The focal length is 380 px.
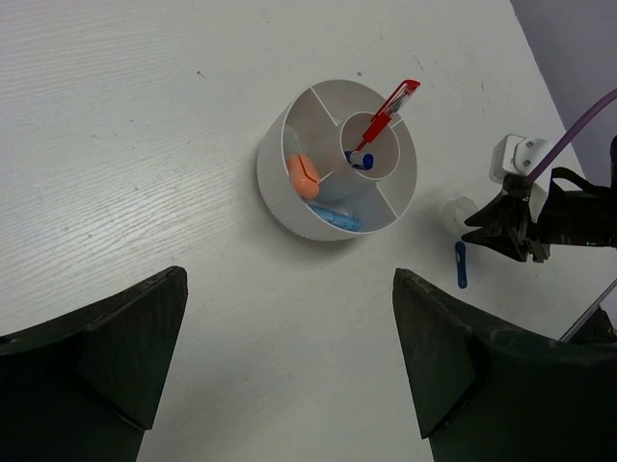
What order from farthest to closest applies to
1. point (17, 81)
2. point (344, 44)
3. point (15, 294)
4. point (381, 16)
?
1. point (381, 16)
2. point (344, 44)
3. point (17, 81)
4. point (15, 294)

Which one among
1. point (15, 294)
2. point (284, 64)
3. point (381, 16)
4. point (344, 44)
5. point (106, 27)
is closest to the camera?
point (15, 294)

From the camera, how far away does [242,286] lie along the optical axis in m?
0.39

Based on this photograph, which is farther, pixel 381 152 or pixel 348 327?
pixel 348 327

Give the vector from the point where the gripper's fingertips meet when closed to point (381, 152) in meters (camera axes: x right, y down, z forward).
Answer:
(0.080, -0.093, 0.202)

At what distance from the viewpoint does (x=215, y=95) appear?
40.0 centimetres

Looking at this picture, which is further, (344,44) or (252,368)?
(344,44)

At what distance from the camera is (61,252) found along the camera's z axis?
32.2 cm

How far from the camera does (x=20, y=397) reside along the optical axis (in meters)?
0.06

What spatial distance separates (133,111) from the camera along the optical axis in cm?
36.3

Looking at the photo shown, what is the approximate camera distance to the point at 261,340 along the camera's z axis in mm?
386

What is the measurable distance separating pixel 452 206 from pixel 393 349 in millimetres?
216

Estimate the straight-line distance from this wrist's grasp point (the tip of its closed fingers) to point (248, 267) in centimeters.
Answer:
24.6

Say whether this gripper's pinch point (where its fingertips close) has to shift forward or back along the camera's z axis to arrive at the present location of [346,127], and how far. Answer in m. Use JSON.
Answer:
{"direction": "forward", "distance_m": 0.181}

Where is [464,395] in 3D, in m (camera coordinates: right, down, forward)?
(0.036, 0.035, 0.083)

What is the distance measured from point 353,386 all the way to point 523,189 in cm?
26.8

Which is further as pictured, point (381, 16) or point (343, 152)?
point (381, 16)

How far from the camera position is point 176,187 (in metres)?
0.37

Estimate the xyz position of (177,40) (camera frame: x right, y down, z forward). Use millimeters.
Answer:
(-128, -202, 390)

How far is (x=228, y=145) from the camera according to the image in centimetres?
39.8

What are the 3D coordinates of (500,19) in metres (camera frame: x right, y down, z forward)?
(0.339, -0.366, 0.636)

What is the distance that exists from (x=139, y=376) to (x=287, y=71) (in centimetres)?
40.8

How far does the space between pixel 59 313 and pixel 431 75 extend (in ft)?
1.78

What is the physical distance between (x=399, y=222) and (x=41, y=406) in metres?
0.45

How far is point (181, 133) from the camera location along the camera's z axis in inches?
14.94

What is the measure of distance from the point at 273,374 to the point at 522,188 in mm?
298

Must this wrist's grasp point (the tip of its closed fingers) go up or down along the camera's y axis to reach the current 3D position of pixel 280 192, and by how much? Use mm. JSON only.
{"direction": "up", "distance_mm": 55}
